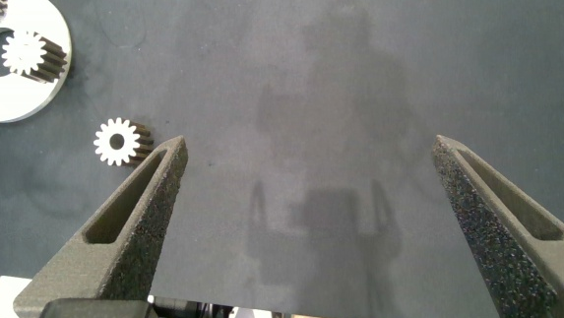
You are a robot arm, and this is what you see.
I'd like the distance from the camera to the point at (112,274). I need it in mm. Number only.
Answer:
70
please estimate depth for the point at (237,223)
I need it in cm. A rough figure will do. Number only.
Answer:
28
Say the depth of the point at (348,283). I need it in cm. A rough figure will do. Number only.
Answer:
27
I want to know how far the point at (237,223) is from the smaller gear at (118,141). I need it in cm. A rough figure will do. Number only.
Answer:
13
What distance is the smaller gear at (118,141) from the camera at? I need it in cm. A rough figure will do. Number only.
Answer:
28
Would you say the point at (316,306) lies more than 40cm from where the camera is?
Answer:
no
